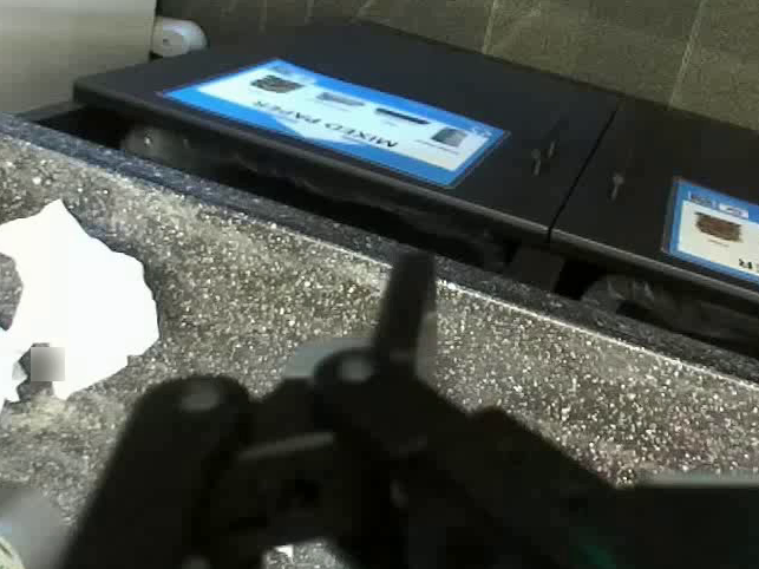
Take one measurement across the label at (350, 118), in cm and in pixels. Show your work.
Actual span ≈ 28.4 cm
Edge pixels: (219, 77), (480, 160)
Apparent span = √((480 - 219)² + (160 - 77)²) = 274 px
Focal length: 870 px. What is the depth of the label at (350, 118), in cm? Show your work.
Distance from the camera = focal length × actual span / apparent span = 870 × 28.4 / 274 = 90.2 cm
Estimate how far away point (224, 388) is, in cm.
10.8
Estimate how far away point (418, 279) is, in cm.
14.3
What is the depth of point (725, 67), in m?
1.314
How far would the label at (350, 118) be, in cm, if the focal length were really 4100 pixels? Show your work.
Distance from the camera = focal length × actual span / apparent span = 4100 × 28.4 / 274 = 425.0 cm
